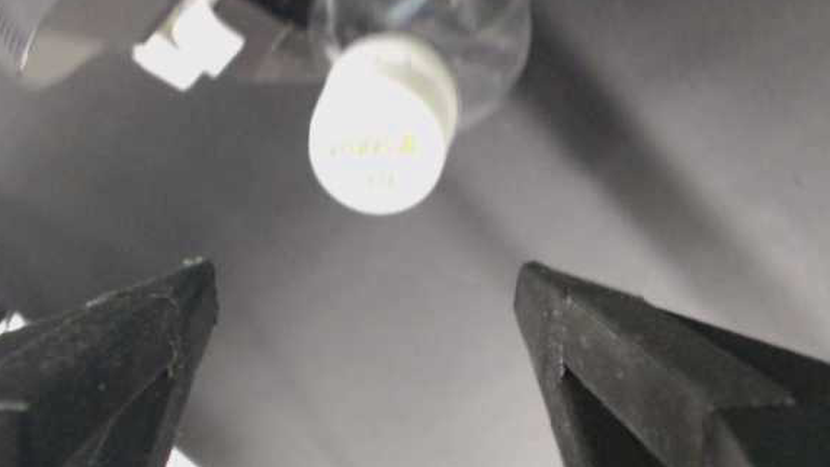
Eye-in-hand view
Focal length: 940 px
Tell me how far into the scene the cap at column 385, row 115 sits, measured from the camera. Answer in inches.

7.8 in

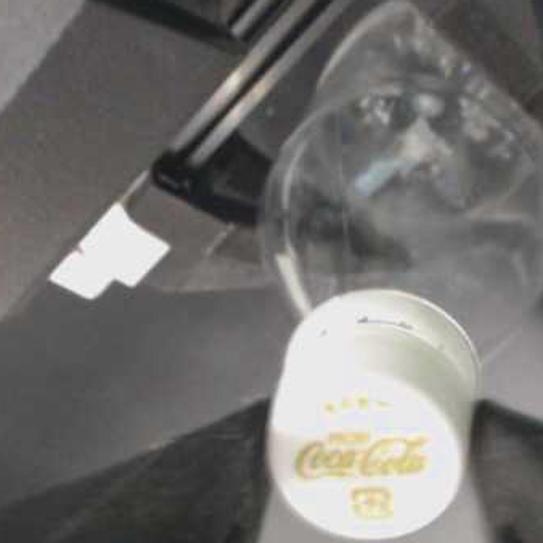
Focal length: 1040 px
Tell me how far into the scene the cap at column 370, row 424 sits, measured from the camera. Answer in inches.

5.9 in

